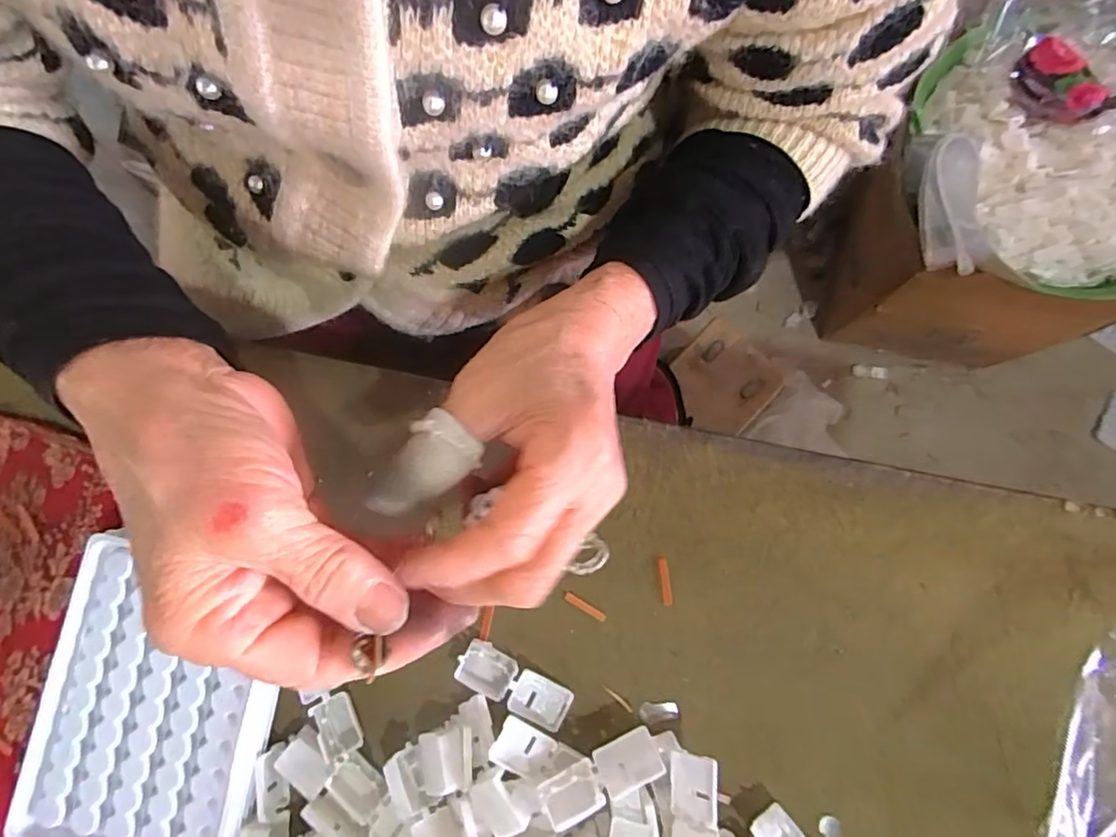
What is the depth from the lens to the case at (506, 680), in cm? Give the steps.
Edges: (459, 656), (565, 718)
Actual size across the line of sight ~ 5.8 cm
Apparent size = sqrt((565 - 459)**2 + (718 - 656)**2) = 123 px
Focal length ~ 570 px
Distance = focal length * actual size / apparent size = 570 * 5.8 / 123 = 26.9 cm
